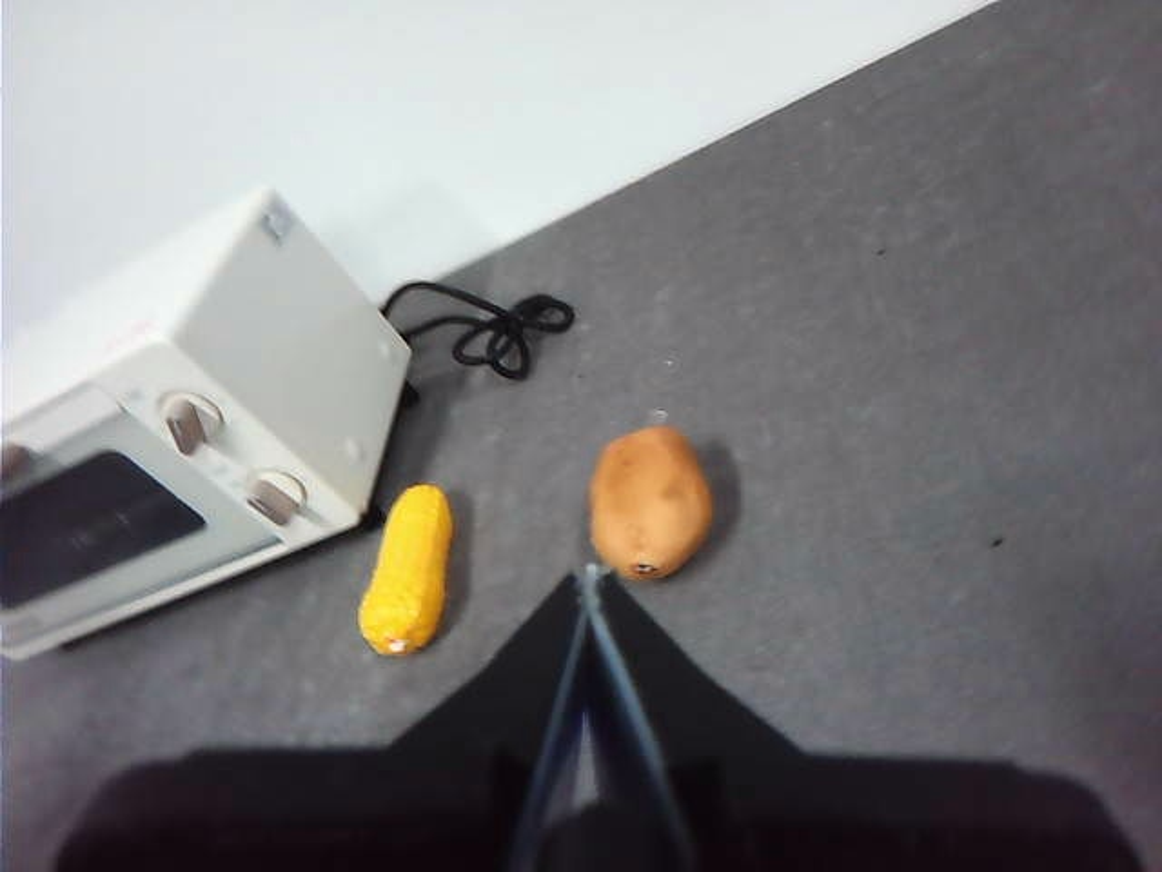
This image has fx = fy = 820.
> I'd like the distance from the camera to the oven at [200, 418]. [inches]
19.6 inches
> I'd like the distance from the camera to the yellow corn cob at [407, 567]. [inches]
19.2 inches
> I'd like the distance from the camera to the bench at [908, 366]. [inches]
17.9 inches
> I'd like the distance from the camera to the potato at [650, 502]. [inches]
16.0 inches
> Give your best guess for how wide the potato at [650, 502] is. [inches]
2.5 inches
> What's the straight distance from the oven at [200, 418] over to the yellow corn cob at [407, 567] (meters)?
0.156 meters
